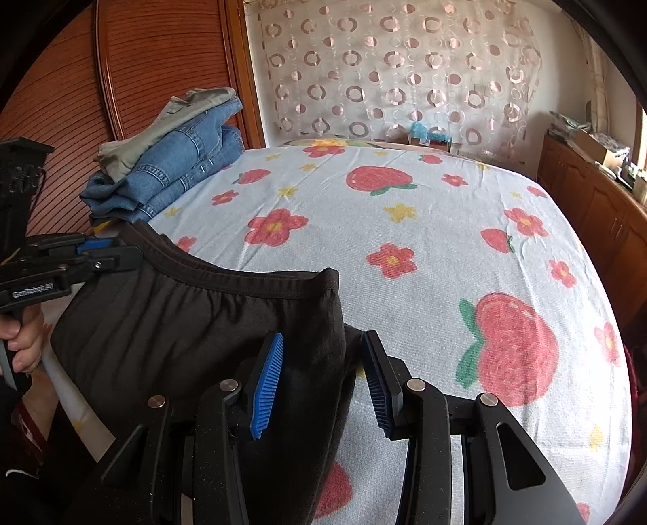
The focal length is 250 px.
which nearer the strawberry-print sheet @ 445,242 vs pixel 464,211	strawberry-print sheet @ 445,242
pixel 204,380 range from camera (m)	0.113
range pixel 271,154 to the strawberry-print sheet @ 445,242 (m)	0.301
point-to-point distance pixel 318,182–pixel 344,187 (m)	0.032
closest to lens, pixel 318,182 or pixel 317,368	pixel 317,368
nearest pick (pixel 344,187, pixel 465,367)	pixel 465,367
